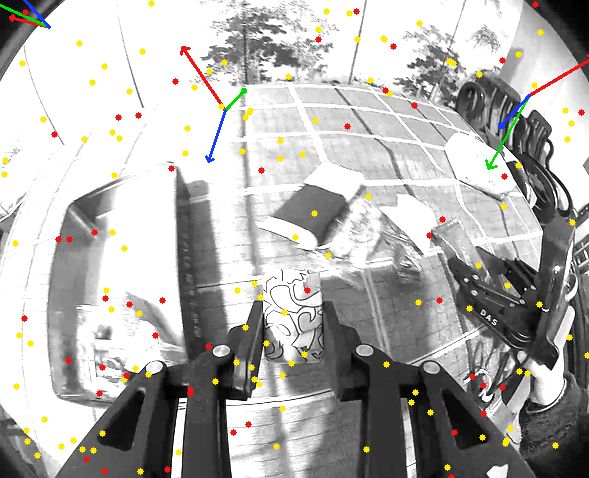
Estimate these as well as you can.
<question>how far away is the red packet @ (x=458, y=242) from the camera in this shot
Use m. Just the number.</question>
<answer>0.221</answer>
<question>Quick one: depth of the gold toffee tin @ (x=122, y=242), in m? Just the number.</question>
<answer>0.213</answer>
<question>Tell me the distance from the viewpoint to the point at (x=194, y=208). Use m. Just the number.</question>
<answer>0.238</answer>
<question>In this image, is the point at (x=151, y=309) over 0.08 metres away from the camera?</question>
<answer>Yes</answer>
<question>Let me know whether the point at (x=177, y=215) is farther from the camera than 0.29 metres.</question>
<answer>No</answer>
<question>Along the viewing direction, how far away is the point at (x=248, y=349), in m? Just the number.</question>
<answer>0.077</answer>
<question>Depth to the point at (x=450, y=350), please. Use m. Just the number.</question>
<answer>0.177</answer>
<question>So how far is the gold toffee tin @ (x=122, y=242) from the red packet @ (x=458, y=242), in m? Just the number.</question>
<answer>0.403</answer>
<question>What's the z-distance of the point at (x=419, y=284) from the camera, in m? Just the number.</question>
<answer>0.211</answer>
